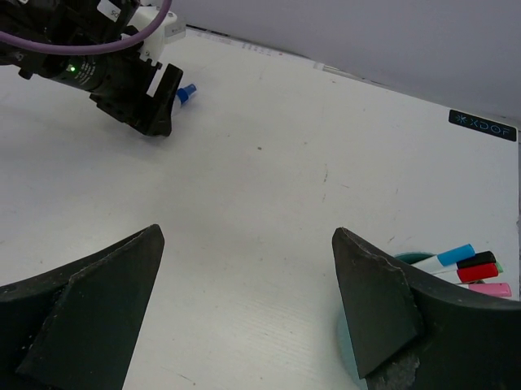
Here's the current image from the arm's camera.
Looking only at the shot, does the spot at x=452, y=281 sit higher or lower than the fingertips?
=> lower
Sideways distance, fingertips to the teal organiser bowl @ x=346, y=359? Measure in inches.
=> 4.0 inches to the right
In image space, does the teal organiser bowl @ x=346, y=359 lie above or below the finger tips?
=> below
